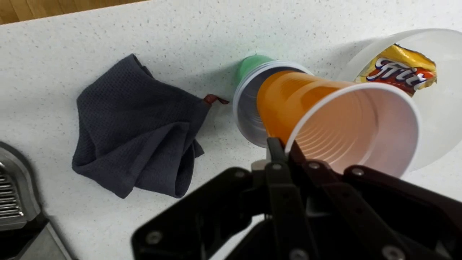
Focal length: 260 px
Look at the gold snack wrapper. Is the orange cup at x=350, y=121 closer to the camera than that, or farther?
closer
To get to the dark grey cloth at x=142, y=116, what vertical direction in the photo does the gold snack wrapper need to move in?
down
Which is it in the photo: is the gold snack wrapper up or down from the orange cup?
up
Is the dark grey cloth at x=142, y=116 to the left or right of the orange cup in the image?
left
